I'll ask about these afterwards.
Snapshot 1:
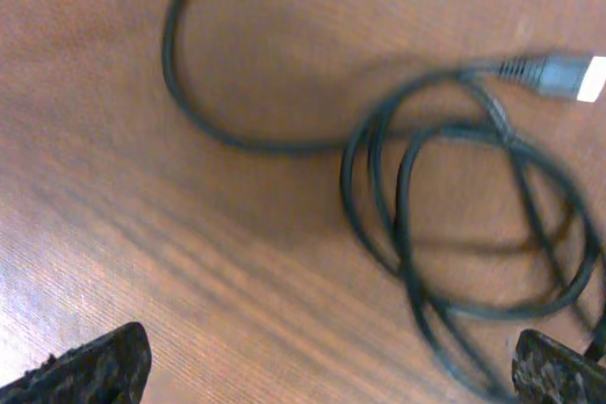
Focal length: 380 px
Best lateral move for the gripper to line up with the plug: right.
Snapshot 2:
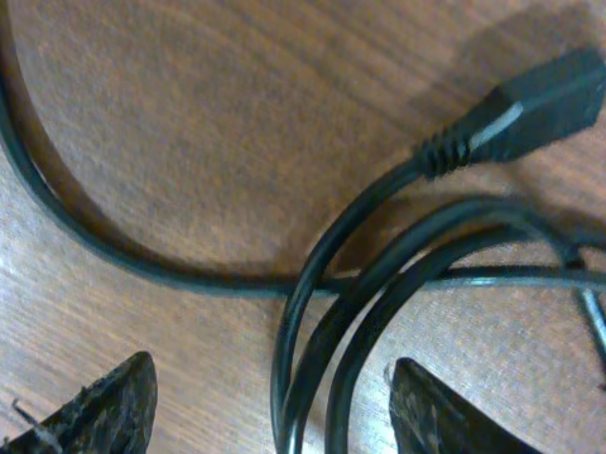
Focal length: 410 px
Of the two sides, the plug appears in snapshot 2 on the right.
